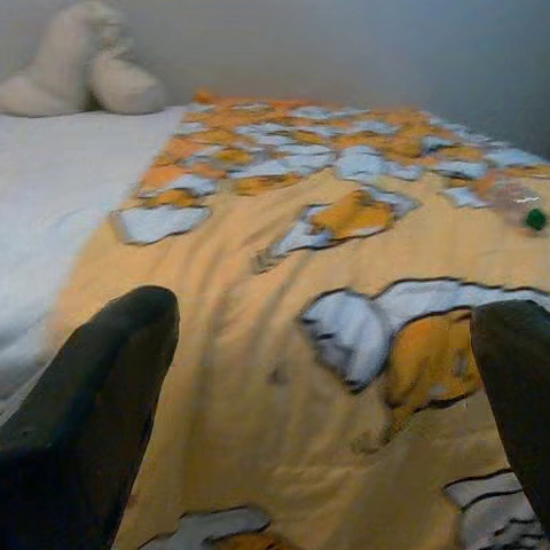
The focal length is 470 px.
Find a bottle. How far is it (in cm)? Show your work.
Pixel: (515, 201)
Edge pixels: (502, 215), (527, 186)
Span in the image = √((527 - 502)² + (215 - 186)²) = 38 px
True span ≈ 5.7 cm
Distance from the camera = focal length · true span / span in the image = 470 · 5.7 / 38 = 70.5 cm
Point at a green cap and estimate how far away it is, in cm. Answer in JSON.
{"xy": [537, 220], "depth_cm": 62.2}
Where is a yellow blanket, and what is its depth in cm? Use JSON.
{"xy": [325, 241], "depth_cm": 59.1}
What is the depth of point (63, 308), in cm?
48.4
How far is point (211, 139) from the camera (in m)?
1.08
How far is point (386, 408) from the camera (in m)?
0.51
